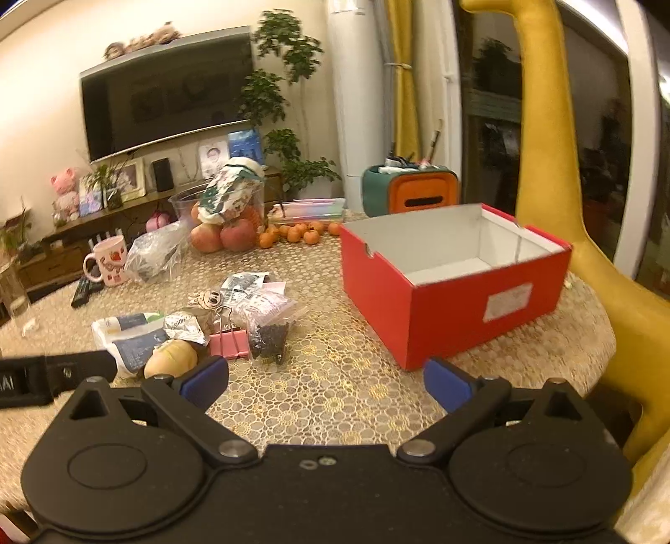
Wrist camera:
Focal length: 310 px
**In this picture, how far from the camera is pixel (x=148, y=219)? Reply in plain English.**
1765 mm from the camera.

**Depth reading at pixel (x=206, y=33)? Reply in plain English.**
I'd say 1371 mm.

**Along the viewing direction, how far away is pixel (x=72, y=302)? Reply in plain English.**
Approximately 519 mm.

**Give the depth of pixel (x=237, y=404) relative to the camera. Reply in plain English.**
Roughly 309 mm.

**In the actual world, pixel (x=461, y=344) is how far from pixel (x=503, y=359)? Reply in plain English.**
Roughly 60 mm in a straight line.

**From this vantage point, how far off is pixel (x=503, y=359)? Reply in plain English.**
It's about 322 mm away.

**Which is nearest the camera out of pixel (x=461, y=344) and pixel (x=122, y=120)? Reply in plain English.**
I'd say pixel (x=461, y=344).

